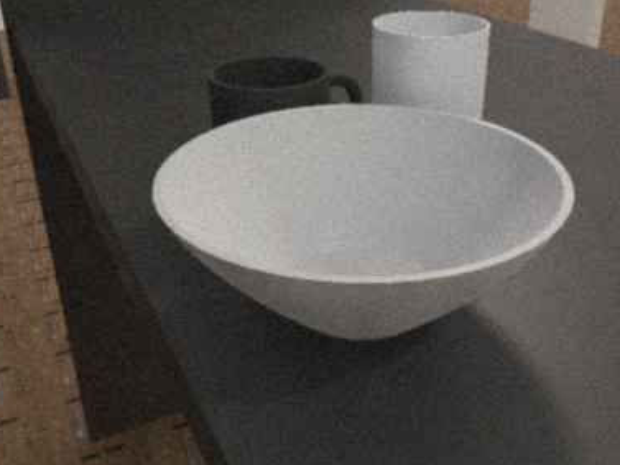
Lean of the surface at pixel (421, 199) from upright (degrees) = 43
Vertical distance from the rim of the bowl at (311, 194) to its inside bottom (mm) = 70
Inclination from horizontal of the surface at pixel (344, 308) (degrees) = 53
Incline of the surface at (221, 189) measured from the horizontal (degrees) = 52
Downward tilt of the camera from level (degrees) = 29
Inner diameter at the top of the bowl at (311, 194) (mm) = 197
